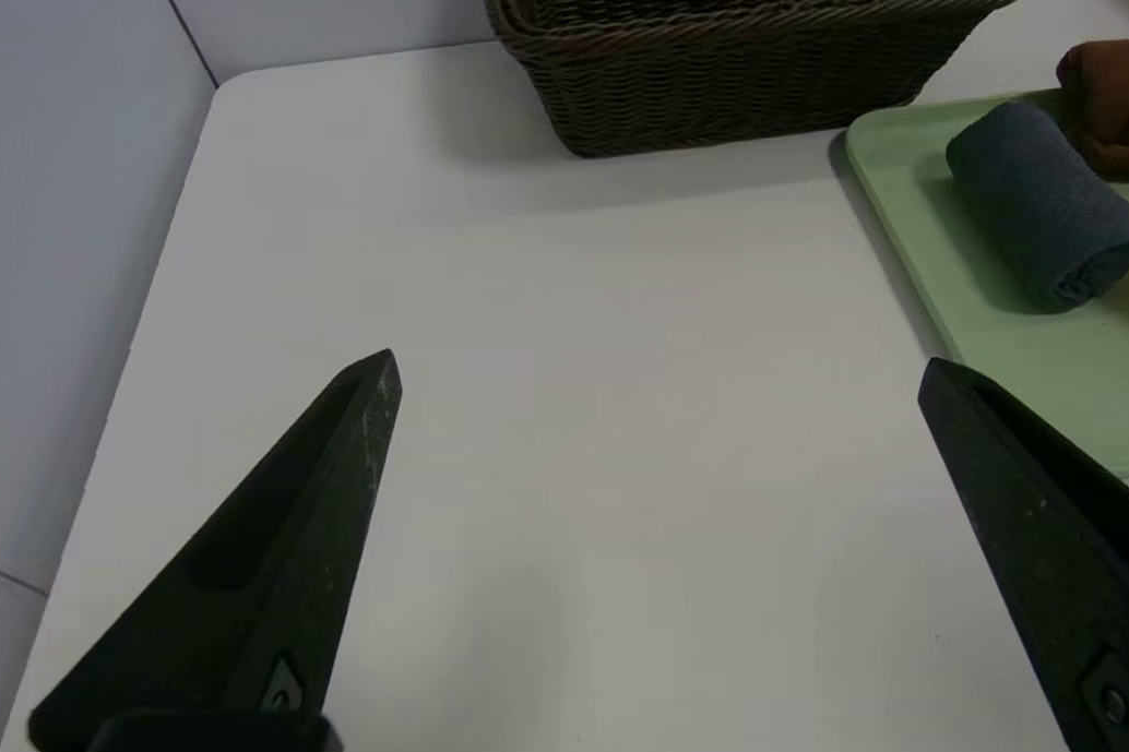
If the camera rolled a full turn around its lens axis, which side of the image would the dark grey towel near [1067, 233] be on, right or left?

Right.

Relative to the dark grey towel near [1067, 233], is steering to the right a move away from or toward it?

Toward.

